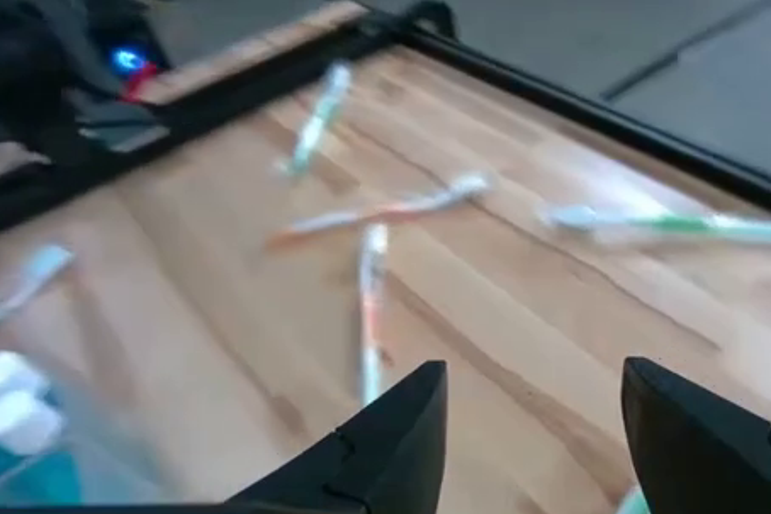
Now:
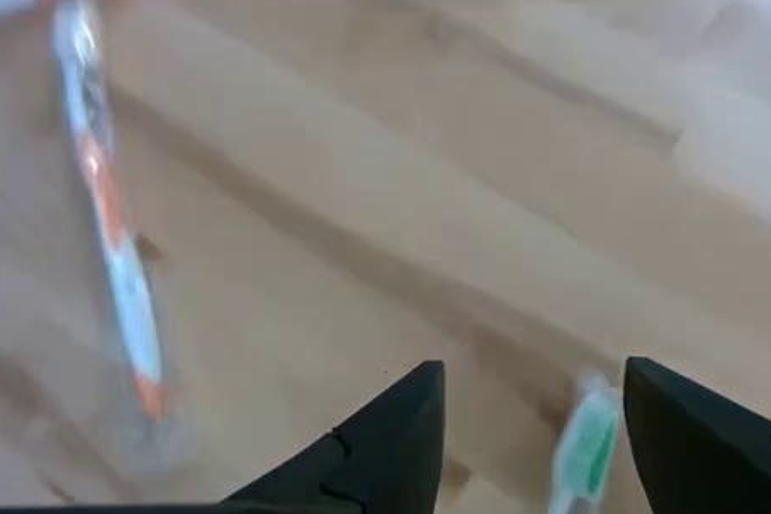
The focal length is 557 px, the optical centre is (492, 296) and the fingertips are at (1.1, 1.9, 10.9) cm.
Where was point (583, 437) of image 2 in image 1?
[633, 507]
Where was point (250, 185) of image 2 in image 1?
[453, 334]
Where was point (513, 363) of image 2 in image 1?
[594, 460]
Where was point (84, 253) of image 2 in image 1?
[349, 351]
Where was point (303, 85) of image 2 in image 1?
[494, 287]
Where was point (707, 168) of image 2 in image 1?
[739, 370]
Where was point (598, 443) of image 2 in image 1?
[642, 510]
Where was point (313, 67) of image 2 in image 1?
[501, 278]
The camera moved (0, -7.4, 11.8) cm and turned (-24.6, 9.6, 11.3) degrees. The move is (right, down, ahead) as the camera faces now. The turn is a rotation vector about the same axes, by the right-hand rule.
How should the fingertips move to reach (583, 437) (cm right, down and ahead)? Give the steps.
Match in image 1: (633, 507)
Lens distortion: small
With the camera's turn undone = (633, 507) rotated by (24.6, -9.6, -11.3) degrees = (544, 237)
Parallax in y = 237 - 437 = -200 px
Pixels from centre = 237 - 296 = -59 px
Depth = (focal length × move down - pixels from centre × move ahead) / parallax = (557 × (-7.4) - (-59) × 11.8) / (-200) = (-4121.8 - (-696.2)) / (-200) = -3425.6 / (-200) = 17.1 cm
Right of the camera = (x - centre x) × depth / focal length = (583 - 492) × 17.1 / 557 = 2.8 cm
Down from the camera = (y - centre y) × depth / focal length = (437 - 296) × 17.1 / 557 = 4.3 cm
Offset = (right, down, depth) - fingertips = (2.8, 4.3, 17.1) - (1.1, 1.9, 10.9) = (1.7, 2.4, 6.2) cm
Between the fingers? no
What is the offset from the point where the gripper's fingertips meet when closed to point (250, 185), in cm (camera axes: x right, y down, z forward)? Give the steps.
Match in image 1: (453, 334)
Lens distortion: small
With the camera's turn undone = (453, 334) rotated by (24.6, -9.6, -11.3) degrees = (334, 102)
Parallax in x = 334 - 250 = 84 px
Pixels from centre = 334 - 492 = -158 px
Depth = (focal length × move right - pixels from centre × move ahead) / parallax = (557 × 0 - (-158) × 11.8) / 84 = (0 - (-1864.4)) / 84 = 1864.4 / 84 = 22.2 cm
Right of the camera = (x - centre x) × depth / focal length = (250 - 492) × 22.2 / 557 = -9.6 cm
Down from the camera = (y - centre y) × depth / focal length = (185 - 296) × 22.2 / 557 = -4.4 cm
Offset = (right, down, depth) - fingertips = (-9.6, -4.4, 22.2) - (1.1, 1.9, 10.9) = (-10.7, -6.3, 11.3) cm
Between the fingers? no
